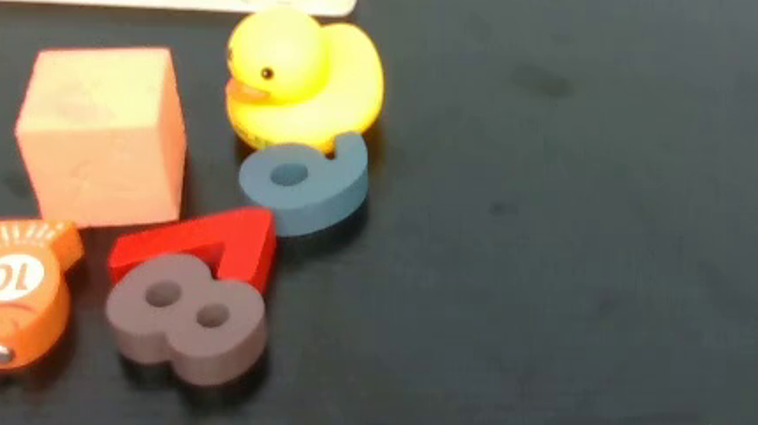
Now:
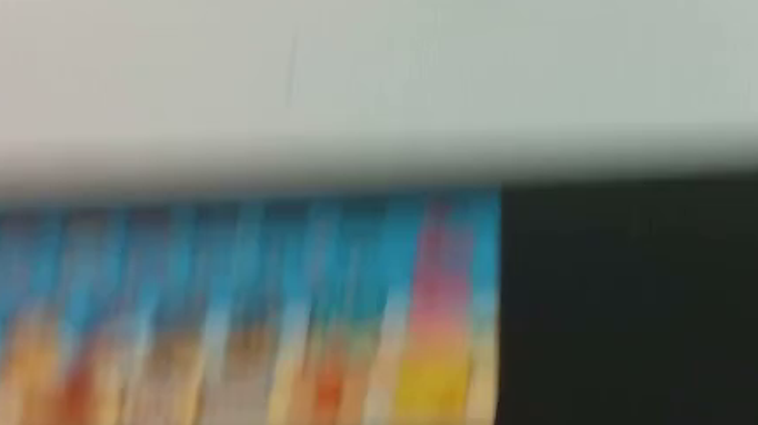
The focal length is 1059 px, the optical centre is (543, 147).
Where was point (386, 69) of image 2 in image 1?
out of view
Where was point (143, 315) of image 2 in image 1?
out of view
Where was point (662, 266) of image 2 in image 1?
out of view
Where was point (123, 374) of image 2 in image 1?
out of view
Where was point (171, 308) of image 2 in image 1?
out of view
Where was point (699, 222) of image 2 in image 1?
out of view
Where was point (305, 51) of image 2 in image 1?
out of view
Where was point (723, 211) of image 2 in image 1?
out of view
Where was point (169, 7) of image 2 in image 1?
out of view
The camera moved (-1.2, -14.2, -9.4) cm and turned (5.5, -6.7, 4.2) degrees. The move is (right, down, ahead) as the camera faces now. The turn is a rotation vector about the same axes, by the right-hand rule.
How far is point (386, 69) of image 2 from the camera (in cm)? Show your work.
Same point in image 1: out of view, so can't triangulate
Depth ~ 61.0 cm
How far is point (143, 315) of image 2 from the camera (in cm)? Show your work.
Same point in image 1: out of view, so can't triangulate
Depth ~ 51.7 cm
